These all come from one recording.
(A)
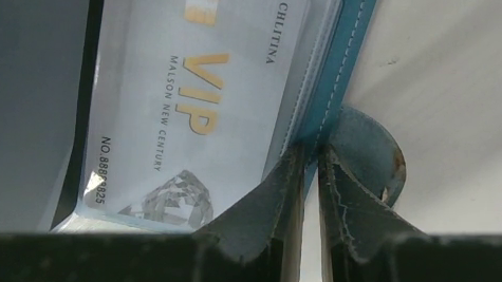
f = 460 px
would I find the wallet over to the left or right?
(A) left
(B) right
A
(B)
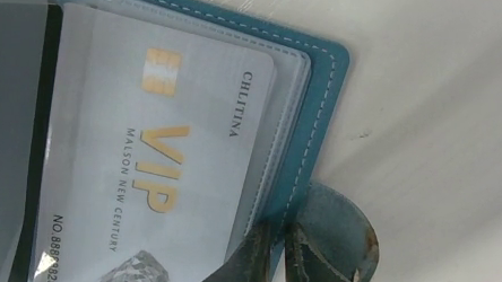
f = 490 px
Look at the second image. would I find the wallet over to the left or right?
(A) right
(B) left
B
